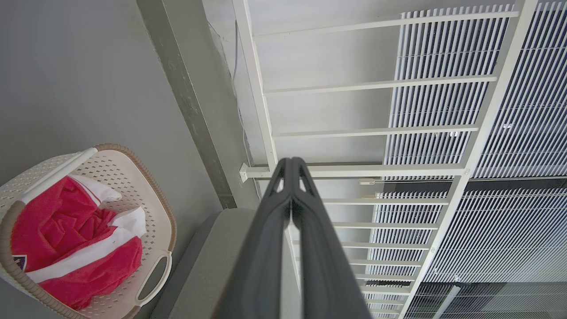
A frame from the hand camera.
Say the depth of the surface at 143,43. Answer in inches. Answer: 22.6 inches
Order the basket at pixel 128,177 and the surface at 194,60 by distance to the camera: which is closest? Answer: the basket at pixel 128,177
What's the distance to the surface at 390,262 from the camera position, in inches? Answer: 49.1 inches
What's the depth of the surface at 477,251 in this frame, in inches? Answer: 46.0 inches
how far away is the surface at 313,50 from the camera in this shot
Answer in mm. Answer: 890 millimeters
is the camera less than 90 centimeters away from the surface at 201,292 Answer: yes
